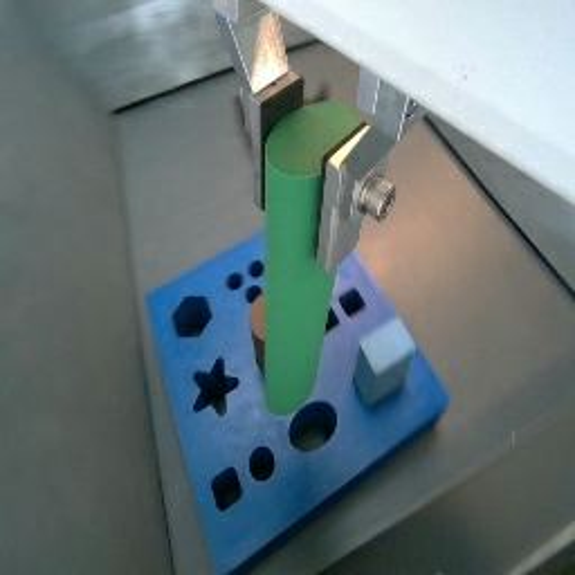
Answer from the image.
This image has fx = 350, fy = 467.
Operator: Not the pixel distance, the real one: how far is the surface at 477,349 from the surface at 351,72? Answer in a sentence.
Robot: The surface at 477,349 and the surface at 351,72 are 0.456 m apart.
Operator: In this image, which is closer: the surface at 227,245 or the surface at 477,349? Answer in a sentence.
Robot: Out of the surface at 227,245 and the surface at 477,349, closest to the camera is the surface at 477,349.
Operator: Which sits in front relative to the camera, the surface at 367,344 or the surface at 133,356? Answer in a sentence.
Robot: For the surface at 367,344 versus the surface at 133,356, closer to the camera is the surface at 367,344.
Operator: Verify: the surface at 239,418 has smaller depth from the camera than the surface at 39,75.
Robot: Yes.
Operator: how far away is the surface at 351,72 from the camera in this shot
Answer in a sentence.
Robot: The range from the camera to the surface at 351,72 is 0.660 m.
